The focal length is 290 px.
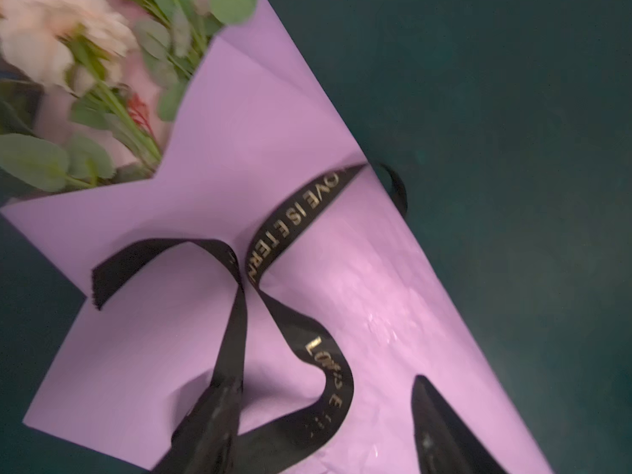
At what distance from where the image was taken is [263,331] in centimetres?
20.3

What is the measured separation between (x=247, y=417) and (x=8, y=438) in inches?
6.24

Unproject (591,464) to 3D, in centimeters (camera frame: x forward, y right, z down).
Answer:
(22.6, 22.5, 17.3)

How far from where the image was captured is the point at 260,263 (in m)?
0.201

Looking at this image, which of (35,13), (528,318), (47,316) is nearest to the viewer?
(35,13)

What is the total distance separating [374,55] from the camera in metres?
0.268

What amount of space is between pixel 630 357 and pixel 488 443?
160mm

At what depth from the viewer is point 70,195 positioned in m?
0.198

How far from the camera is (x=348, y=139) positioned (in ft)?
0.754

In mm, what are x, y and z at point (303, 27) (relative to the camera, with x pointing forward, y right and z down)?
(266, -11, -183)

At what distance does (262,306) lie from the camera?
0.667 ft

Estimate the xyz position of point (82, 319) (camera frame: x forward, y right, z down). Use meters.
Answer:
(0.207, -0.163, 0.054)

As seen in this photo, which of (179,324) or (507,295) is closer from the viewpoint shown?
(179,324)

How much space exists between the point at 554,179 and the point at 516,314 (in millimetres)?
128

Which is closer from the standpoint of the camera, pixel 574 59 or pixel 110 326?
pixel 110 326

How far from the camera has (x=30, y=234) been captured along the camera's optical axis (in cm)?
20.0

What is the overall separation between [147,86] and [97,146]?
0.057 metres

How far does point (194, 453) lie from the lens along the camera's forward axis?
0.069 meters

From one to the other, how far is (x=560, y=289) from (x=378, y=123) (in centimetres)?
21.5

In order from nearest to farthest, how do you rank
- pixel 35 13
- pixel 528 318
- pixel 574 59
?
pixel 35 13 → pixel 528 318 → pixel 574 59

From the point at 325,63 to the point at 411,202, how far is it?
0.143 meters

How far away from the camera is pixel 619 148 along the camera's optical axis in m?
0.276

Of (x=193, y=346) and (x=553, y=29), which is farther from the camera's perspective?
(x=553, y=29)
